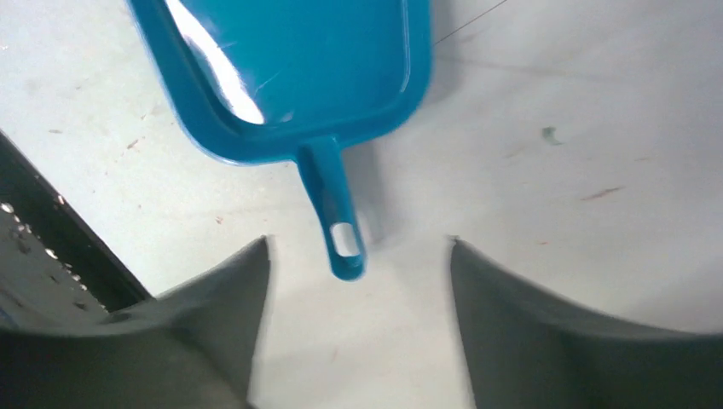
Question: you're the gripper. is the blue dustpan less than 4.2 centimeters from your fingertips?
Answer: no

